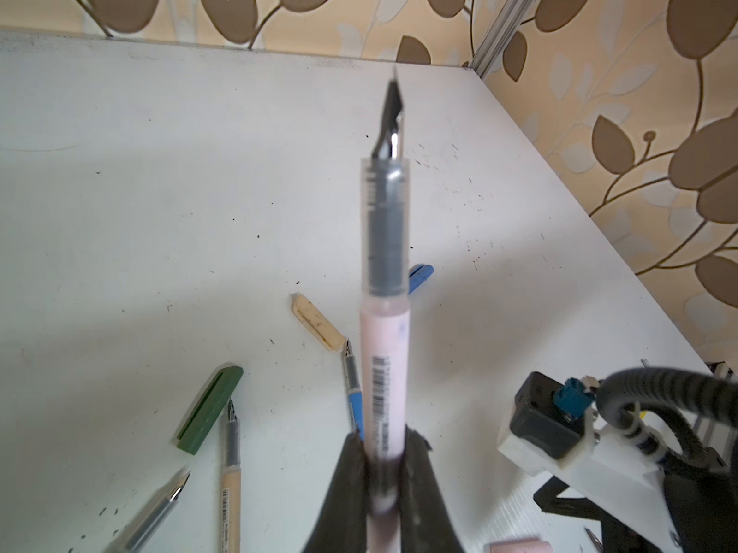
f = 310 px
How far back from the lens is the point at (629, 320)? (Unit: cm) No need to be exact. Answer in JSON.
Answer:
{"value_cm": 46}
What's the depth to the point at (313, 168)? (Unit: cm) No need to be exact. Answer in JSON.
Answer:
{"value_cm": 37}
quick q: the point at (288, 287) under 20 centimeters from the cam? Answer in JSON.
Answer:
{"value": false}
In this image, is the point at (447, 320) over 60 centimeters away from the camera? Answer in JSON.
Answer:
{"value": false}
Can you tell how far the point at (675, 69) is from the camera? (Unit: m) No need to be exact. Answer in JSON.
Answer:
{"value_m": 0.47}
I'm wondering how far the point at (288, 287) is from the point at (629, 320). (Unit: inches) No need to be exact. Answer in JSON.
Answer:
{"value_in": 20}
